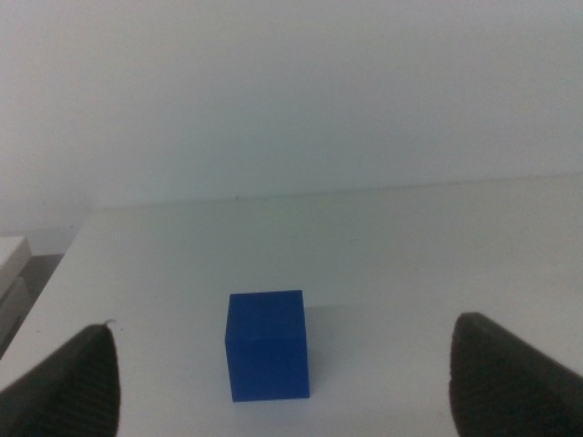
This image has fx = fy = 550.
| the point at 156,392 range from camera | 37 centimeters |
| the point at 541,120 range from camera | 61 centimeters |
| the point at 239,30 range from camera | 55 centimeters |
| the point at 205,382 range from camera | 37 centimeters |
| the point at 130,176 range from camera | 61 centimeters |
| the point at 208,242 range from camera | 55 centimeters |
